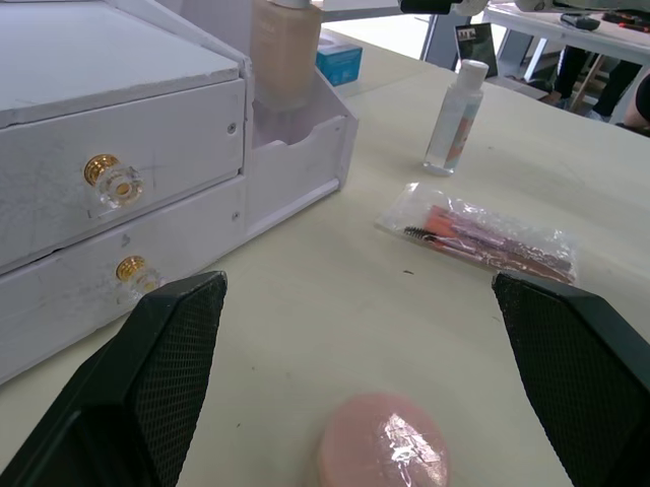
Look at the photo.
(1) What does the bottle at (463,96) measure across in millimeters? Answer in JSON.
Solution: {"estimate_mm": 30}
(2) What length does the bottle at (463,96) have in millimeters? Answer in JSON.
Solution: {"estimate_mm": 105}
(3) Measure the straight-line distance from the bottle at (463,96) to the pink sponge at (382,441). In millimeters, please. Answer in JSON.
Solution: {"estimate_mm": 294}
(4) What's the camera's distance to the bottle at (463,96) in millimeters? Answer in JSON.
Solution: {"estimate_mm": 348}
(5) What distance separates the pink sponge at (382,441) from the camera in millimeters? Answer in JSON.
Solution: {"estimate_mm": 169}
